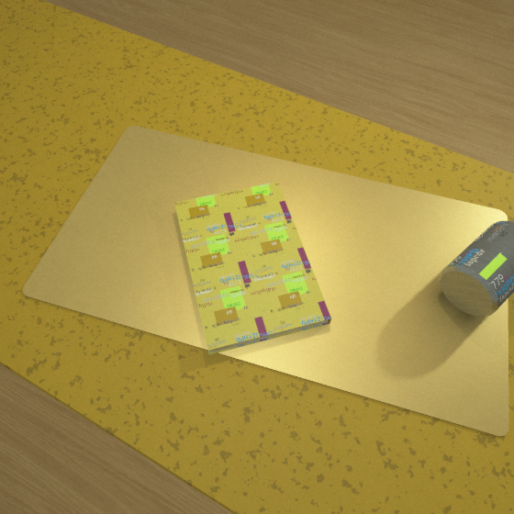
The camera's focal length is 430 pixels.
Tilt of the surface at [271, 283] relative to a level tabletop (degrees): 0
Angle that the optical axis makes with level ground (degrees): 59
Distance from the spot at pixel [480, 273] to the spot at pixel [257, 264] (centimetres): 26.1
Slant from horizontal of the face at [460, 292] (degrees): 90
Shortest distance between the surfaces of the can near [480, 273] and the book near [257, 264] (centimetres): 14.6
